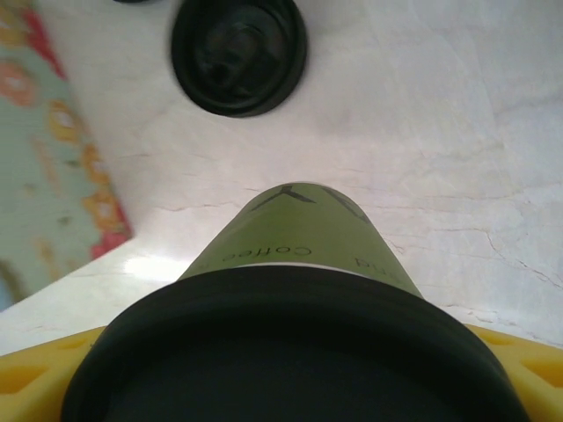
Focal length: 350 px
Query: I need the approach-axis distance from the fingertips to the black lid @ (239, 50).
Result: 18.5 centimetres.
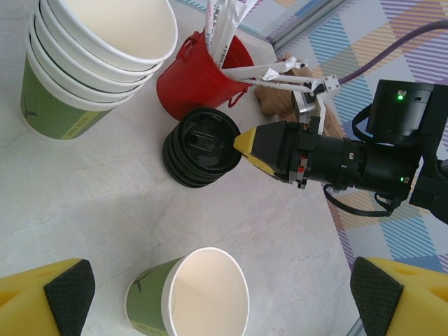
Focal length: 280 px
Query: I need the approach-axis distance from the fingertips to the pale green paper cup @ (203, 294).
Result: 12.8 centimetres.
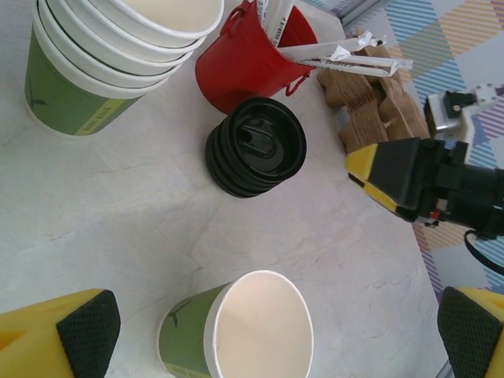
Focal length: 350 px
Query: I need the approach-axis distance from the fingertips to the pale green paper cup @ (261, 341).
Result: 12.1 centimetres.
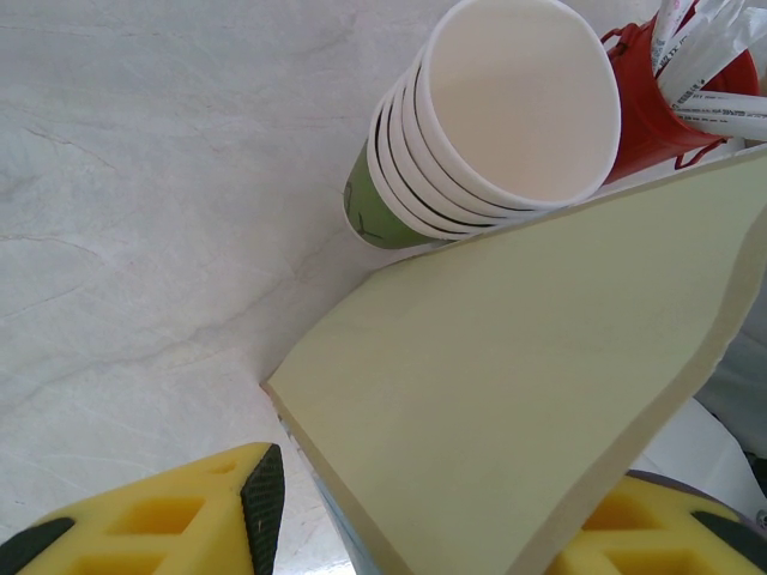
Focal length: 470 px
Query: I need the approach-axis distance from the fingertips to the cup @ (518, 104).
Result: 16.0 centimetres.
